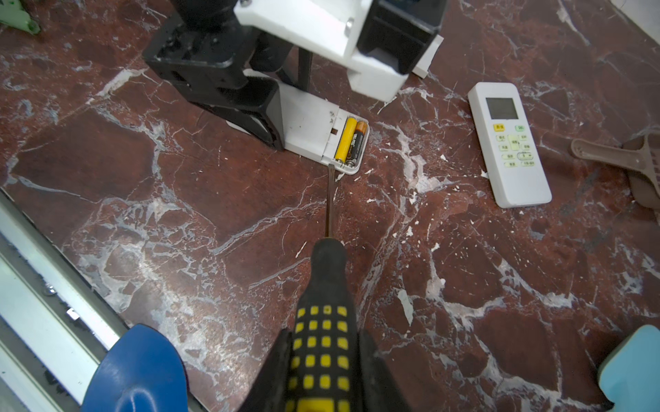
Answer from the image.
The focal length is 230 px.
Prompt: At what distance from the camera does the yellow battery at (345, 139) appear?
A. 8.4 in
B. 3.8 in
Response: A

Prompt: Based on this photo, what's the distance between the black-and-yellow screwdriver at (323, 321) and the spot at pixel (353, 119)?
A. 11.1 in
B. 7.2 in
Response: B

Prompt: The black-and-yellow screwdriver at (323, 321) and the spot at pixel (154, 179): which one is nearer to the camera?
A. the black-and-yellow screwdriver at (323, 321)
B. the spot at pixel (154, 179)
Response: A

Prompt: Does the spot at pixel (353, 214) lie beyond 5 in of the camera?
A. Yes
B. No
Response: A

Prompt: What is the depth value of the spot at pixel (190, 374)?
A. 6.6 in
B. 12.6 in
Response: A

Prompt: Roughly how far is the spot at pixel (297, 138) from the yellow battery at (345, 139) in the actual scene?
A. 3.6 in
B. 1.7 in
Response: B

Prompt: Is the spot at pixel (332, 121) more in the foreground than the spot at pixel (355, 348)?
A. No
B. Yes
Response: A

